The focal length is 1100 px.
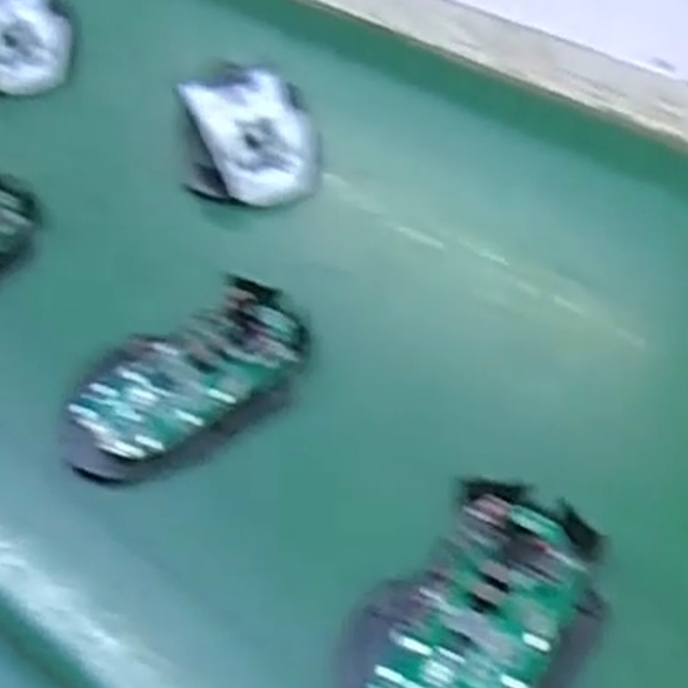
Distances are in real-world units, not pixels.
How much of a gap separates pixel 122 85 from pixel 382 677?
400mm

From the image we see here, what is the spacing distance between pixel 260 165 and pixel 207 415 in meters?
0.158

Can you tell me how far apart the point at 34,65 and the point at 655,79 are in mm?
366

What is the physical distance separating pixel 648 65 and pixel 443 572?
0.361 metres

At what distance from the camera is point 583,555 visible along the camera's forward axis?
41.2 centimetres

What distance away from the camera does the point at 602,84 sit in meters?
0.624

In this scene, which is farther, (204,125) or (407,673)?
(204,125)

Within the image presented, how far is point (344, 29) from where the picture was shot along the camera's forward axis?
68.0 centimetres

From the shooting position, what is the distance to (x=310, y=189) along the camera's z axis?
57.9 centimetres

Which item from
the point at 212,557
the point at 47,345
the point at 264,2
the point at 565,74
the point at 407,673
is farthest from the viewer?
the point at 264,2

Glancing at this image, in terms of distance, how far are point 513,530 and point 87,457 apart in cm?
18.2

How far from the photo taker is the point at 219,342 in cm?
49.1

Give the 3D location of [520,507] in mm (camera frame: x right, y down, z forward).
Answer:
(66, 61, 418)

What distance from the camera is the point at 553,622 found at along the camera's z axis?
398mm

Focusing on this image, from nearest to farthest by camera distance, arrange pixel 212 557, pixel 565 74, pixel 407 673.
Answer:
pixel 407 673 → pixel 212 557 → pixel 565 74

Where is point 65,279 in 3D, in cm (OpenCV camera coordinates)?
(-13.8, -3.3, 54.7)

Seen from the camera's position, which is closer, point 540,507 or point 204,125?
point 540,507

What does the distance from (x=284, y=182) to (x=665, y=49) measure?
0.877 feet

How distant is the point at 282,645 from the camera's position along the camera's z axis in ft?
1.355

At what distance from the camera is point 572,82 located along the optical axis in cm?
62.6

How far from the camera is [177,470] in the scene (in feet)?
1.523

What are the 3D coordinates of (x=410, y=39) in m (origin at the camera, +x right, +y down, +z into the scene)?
(0.041, -0.188, 0.669)
